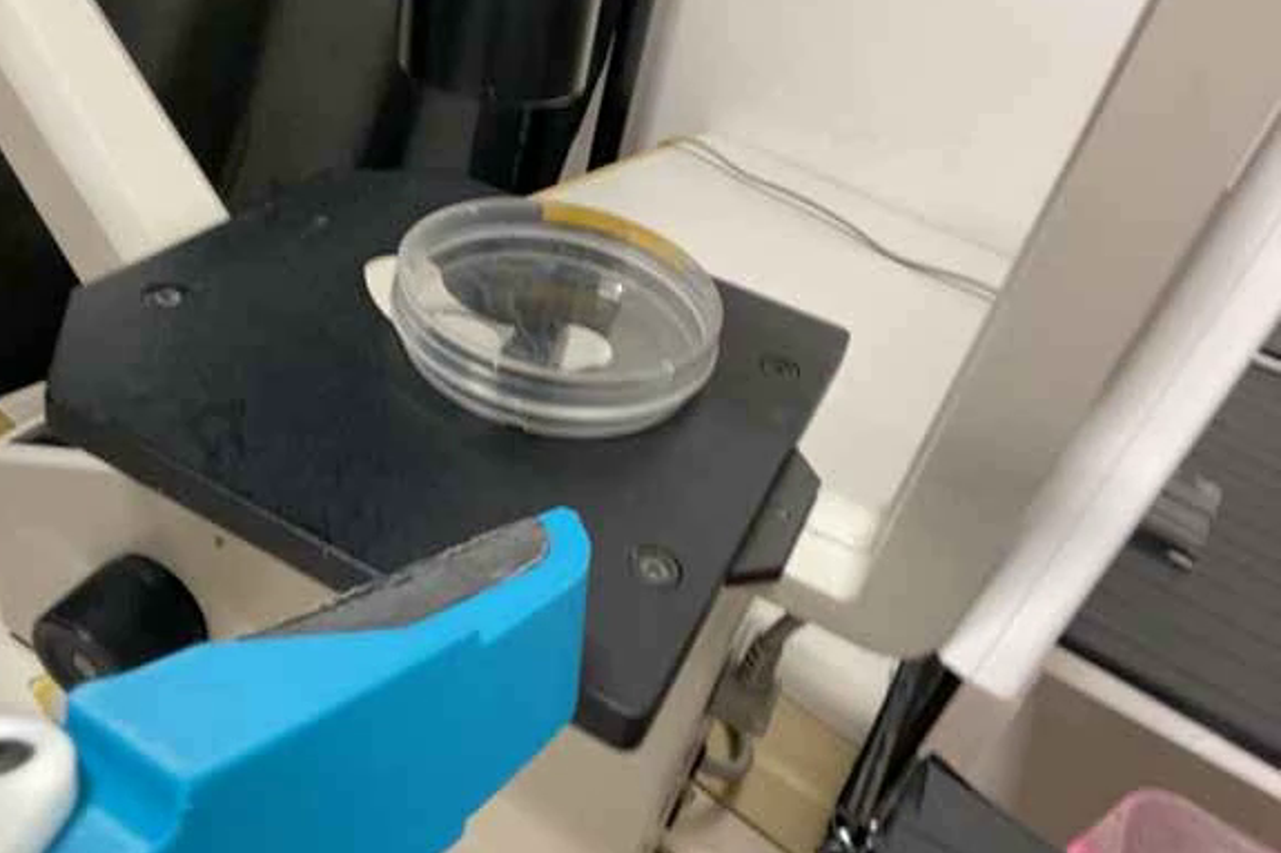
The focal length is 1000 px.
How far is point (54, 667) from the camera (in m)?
0.303
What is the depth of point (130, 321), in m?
0.273
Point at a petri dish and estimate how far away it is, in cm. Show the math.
Location: (560, 397)
Edges: (389, 287), (717, 352)
Size in the image = √((717 - 389)² + (352 - 287)²) = 334 px
Physical size ≈ 9.1 cm
Distance from the camera = focal length × physical size / size in the image = 1000 × 9.1 / 334 = 27.2 cm
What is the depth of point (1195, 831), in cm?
23.3
